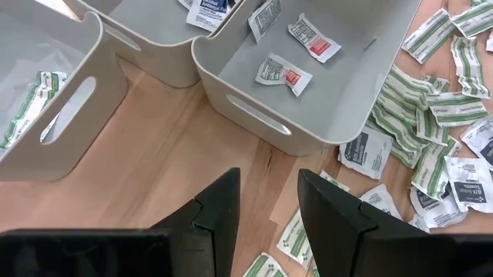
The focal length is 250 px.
Does the end effector have to travel left to line up with the bin at pixel (313, 121)? Answer: no
0.15 m forward along the gripper axis — would that still leave it short of the green strip at pixel (263, 258)? Answer: no
How should I move, left or right, to get my gripper in line with the narrow green-white packet at pixel (457, 108)? Answer: right
How far forward along the gripper's pointing direction does the narrow green-white packet at pixel (457, 108) sit relative to the gripper's fingertips in m? Answer: around 0.181 m
